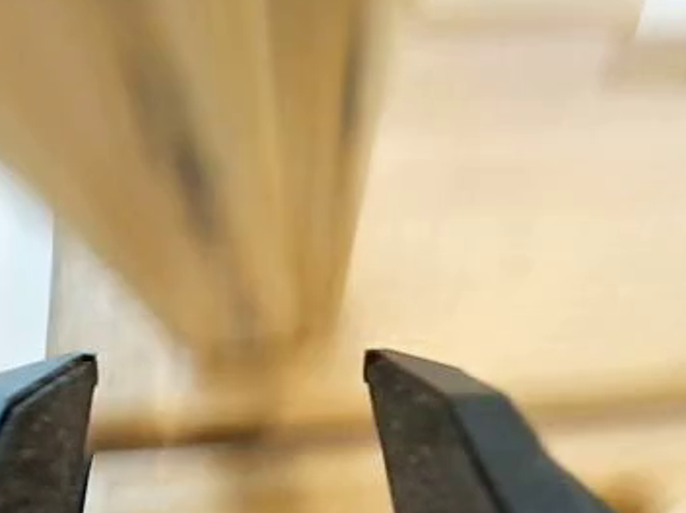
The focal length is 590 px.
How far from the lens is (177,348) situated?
119 millimetres

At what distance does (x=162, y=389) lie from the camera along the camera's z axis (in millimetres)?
121

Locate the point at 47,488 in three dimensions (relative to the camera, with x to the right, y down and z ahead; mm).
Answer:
(-39, 30, 70)

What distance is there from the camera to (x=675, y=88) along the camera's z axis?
21.1 cm

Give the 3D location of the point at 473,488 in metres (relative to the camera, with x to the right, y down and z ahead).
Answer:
(0.014, 0.025, 0.063)

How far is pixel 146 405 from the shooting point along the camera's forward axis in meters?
0.120

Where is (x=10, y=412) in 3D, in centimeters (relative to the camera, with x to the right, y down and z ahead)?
(-4.0, 1.8, 6.4)

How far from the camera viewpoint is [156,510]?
0.355 feet

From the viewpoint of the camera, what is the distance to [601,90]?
20.7cm

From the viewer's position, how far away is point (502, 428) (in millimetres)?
69

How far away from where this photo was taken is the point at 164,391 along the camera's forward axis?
0.396ft

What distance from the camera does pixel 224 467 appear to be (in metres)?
0.114
